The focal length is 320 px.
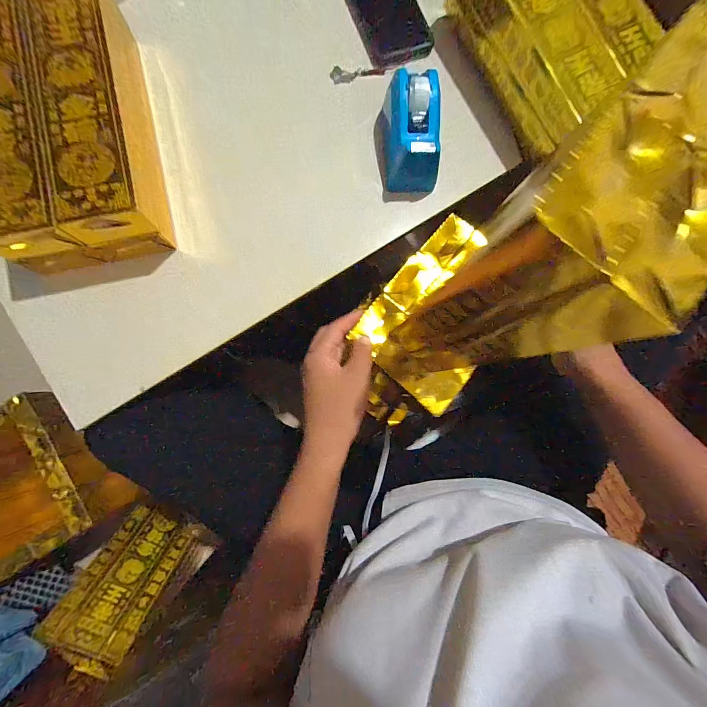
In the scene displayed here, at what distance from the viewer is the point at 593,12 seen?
329mm

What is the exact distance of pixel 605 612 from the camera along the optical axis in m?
0.19

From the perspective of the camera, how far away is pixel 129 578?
571 mm

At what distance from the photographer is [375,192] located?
1.236ft

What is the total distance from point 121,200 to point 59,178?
5.4 centimetres

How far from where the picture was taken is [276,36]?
391mm

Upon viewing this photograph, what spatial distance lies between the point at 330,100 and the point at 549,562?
1.646ft

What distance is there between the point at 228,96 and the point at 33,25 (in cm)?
16.8

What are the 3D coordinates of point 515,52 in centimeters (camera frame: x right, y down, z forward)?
(17.3, -32.2, 34.7)

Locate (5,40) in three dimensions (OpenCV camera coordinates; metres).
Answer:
(-0.312, -0.280, 0.290)

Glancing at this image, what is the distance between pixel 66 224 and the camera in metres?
0.28

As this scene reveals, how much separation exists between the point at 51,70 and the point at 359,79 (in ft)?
1.00

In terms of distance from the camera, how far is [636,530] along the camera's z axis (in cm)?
32.8

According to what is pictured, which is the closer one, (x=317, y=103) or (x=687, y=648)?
(x=687, y=648)

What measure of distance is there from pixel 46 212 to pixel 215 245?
0.14m

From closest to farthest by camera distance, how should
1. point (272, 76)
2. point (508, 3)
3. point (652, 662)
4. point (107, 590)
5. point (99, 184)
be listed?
point (652, 662), point (99, 184), point (508, 3), point (272, 76), point (107, 590)

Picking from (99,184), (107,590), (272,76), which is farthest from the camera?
(107,590)

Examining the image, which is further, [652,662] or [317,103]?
[317,103]

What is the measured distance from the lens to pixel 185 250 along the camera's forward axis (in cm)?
35.0

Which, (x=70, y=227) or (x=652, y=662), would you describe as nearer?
(x=652, y=662)

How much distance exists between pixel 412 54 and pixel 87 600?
926 millimetres

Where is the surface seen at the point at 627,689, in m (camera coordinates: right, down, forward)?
(0.129, 0.159, 0.153)

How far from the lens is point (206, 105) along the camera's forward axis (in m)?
0.38
